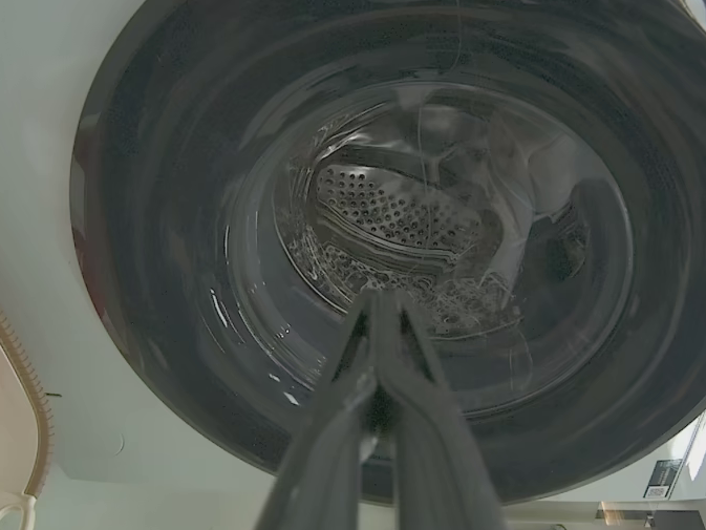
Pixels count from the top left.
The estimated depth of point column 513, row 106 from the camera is 33 centimetres.
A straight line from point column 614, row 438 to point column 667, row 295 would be 14 centimetres long.
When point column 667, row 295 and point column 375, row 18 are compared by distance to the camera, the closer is point column 375, row 18.
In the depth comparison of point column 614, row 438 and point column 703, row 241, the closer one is point column 703, row 241.
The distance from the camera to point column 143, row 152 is 35 centimetres.
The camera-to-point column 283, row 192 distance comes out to 40 centimetres.
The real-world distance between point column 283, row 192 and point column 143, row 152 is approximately 10 centimetres.
